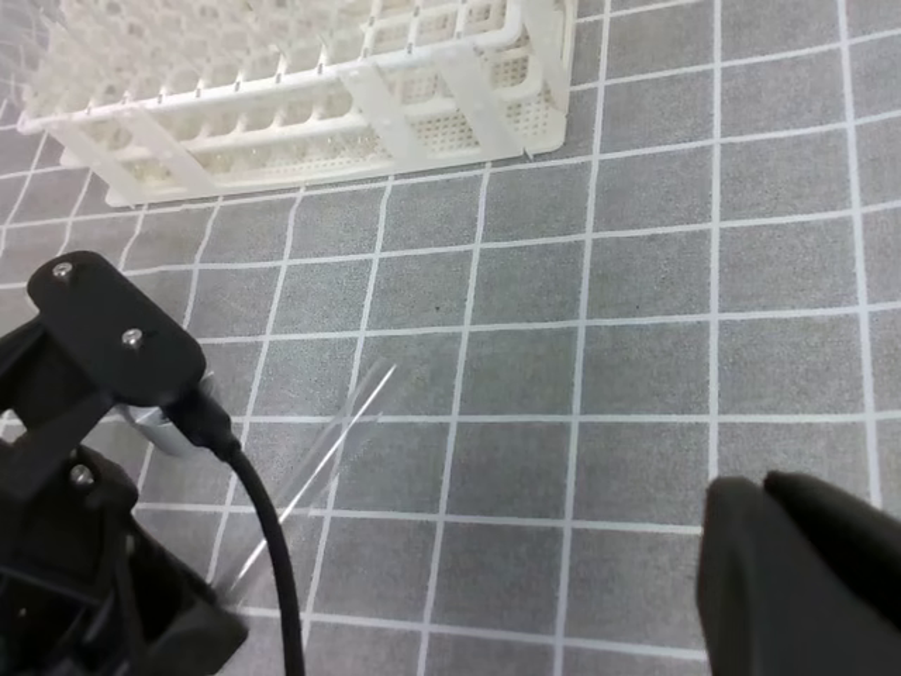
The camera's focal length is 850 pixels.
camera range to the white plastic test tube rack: 0.346 meters
